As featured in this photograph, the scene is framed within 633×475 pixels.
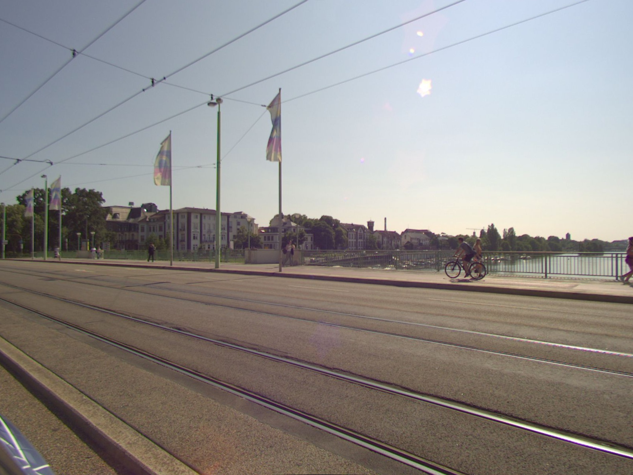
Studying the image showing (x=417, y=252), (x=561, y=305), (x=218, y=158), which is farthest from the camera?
(x=218, y=158)

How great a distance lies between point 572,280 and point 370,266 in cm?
1040

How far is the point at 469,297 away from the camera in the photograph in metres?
12.5

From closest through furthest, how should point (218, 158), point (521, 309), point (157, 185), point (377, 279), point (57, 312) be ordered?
1. point (57, 312)
2. point (521, 309)
3. point (377, 279)
4. point (218, 158)
5. point (157, 185)

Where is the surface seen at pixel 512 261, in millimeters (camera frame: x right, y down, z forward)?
(8975, 1056, 17977)

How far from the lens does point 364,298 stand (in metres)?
11.9

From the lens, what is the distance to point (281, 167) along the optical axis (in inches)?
858

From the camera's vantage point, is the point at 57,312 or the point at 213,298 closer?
the point at 57,312

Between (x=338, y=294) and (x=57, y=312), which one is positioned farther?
(x=338, y=294)

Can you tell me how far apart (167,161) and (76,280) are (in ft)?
46.3

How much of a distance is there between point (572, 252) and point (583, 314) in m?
8.69

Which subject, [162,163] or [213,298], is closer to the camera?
[213,298]

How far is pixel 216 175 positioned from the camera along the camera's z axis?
2573cm

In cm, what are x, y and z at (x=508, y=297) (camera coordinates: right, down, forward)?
(604, 184, 1236)

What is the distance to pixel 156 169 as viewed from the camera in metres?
29.2

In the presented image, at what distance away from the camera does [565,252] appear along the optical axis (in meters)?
16.6

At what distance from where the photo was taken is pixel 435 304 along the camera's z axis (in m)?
10.6

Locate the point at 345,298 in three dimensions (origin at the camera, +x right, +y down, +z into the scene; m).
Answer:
(0.87, 1.74, 11.59)

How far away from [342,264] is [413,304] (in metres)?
14.2

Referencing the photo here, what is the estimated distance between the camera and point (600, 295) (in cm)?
1152

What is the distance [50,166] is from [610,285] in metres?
23.8

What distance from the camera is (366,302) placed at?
35.7 ft

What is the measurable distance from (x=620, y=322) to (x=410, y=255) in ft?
45.1
